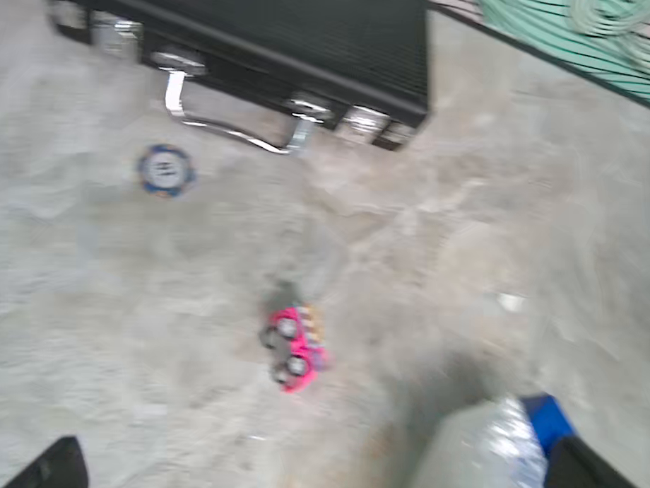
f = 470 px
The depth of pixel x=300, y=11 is 36 cm.
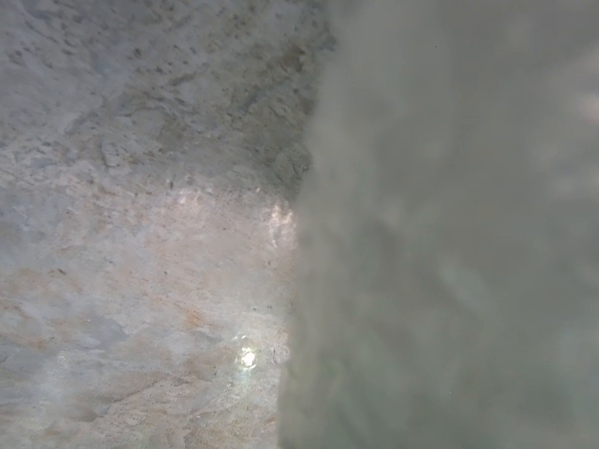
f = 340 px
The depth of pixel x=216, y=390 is 17 cm.
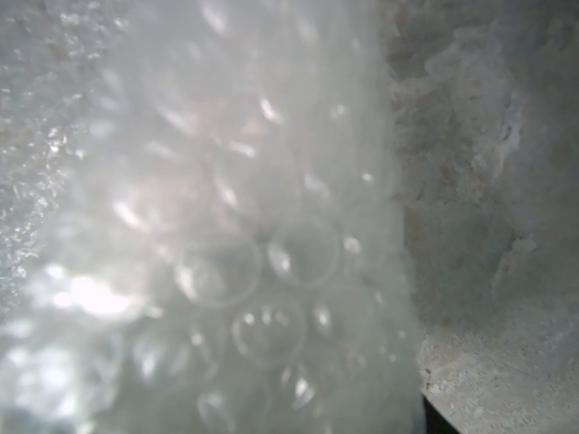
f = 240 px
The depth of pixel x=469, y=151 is 9 cm.
